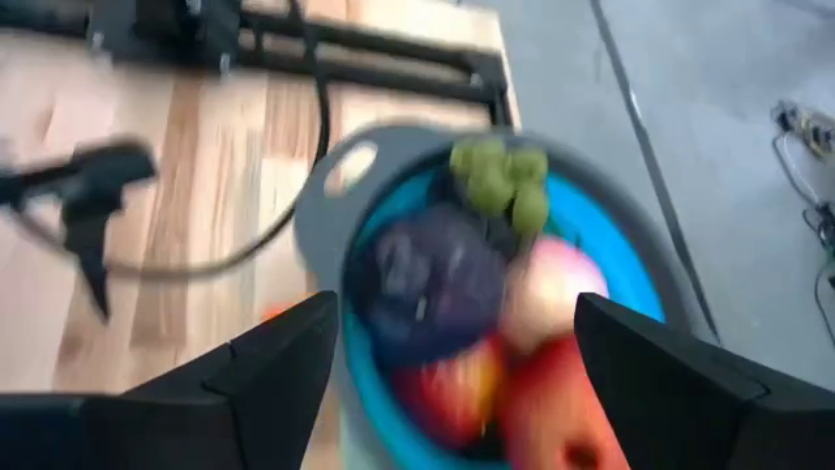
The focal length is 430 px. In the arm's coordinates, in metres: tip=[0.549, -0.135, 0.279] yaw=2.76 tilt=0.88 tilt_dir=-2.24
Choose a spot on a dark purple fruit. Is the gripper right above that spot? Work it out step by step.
Dark purple fruit: pixel (425, 282)
Spot straight below the gripper: (377, 366)
Error right in the image ≈ 0.011 m
Error up in the image ≈ 0.028 m
Image right, in the arm's axes = (cos(yaw), sin(yaw)) = (cos(2.76), sin(2.76)) = (-0.928, 0.372)
Image up, in the arm's axes = (-sin(yaw), cos(yaw)) = (-0.372, -0.928)
Move = error right × image right + error up × image up = 0.011 × (-0.928, 0.372) + 0.028 × (-0.372, -0.928) = (-0.021, -0.022) m
New position = tip + move = (0.549, -0.135) + (-0.021, -0.022) = (0.528, -0.157) m
Distance to move = √((-0.021)² + (-0.022)²) = 0.030 m
Lined up (within 0.02 m)? 0.030 ≥ 0.02, so no
